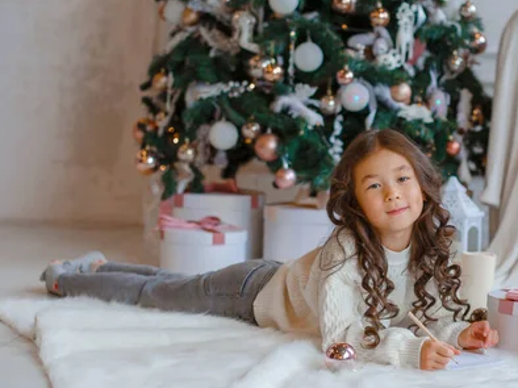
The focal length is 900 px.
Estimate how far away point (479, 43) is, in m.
3.145
